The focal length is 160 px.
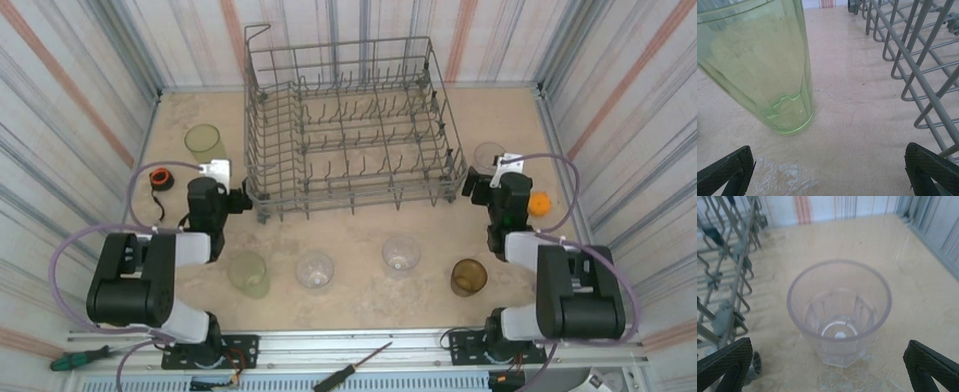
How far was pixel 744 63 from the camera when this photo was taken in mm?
89

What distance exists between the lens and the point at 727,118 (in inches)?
7.94

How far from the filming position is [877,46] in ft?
0.849

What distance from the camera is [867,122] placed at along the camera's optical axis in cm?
17.9

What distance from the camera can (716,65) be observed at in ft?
0.280

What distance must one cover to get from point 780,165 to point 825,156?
4.6cm

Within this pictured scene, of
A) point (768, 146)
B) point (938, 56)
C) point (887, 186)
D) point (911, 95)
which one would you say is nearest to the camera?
point (887, 186)

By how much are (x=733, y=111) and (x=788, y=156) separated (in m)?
0.104

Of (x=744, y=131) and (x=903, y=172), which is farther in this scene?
(x=744, y=131)

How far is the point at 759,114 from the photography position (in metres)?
0.136

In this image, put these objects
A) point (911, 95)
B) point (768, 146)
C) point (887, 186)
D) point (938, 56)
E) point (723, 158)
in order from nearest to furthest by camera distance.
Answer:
1. point (723, 158)
2. point (887, 186)
3. point (768, 146)
4. point (911, 95)
5. point (938, 56)

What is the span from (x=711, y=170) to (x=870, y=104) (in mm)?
163

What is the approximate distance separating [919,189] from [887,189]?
6.8 cm

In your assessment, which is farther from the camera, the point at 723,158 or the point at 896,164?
the point at 896,164

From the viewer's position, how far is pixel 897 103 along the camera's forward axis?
0.623 ft

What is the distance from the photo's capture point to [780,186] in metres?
0.149

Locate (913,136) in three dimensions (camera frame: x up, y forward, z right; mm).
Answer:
(-41, 164, 90)

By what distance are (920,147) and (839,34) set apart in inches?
10.00

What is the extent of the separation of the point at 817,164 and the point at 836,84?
0.106 m

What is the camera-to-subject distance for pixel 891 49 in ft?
0.816

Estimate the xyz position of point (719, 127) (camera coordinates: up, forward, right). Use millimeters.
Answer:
(-37, 195, -132)

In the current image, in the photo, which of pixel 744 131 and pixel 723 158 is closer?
pixel 723 158

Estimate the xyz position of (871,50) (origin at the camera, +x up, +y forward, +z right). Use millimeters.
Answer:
(74, 254, 72)
